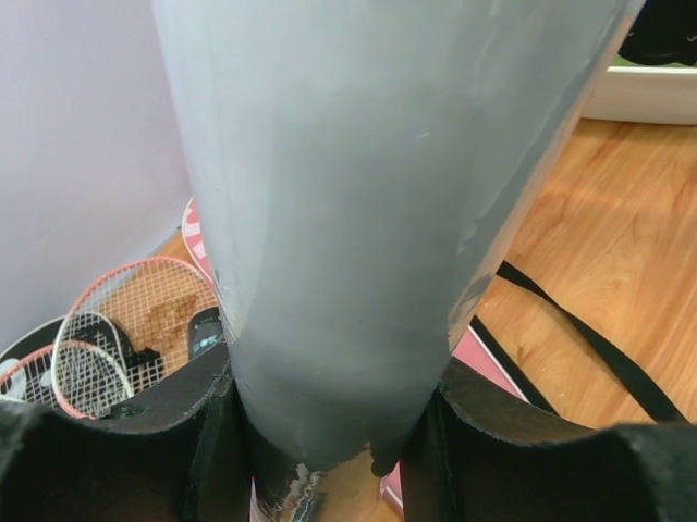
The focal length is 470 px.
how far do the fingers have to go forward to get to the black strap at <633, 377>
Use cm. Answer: 8.1 cm
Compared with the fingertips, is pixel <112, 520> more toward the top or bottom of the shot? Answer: bottom
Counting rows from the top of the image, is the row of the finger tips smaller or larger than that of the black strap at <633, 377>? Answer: smaller
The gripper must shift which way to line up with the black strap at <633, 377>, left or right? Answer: right
